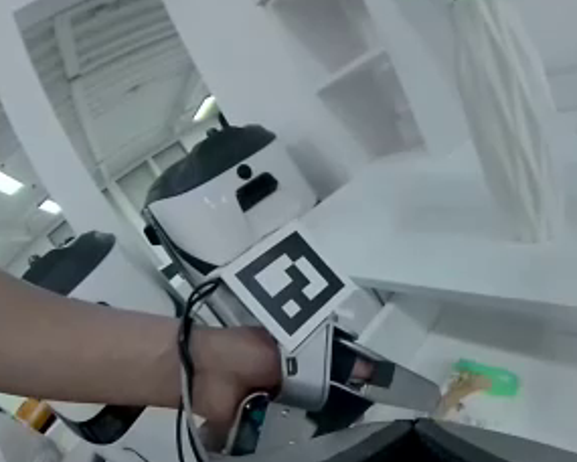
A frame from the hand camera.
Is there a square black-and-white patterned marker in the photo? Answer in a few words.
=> Yes, there is one.
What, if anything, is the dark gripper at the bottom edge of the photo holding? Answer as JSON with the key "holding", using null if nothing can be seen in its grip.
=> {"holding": null}
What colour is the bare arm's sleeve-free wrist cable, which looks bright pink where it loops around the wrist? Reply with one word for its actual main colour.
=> Black
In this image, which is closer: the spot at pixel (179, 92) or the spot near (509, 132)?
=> Pretty sure it's the spot near (509, 132).
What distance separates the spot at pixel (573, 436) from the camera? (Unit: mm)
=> Somewhere near 142 millimetres.
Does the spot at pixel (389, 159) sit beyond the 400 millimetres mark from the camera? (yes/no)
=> Yes
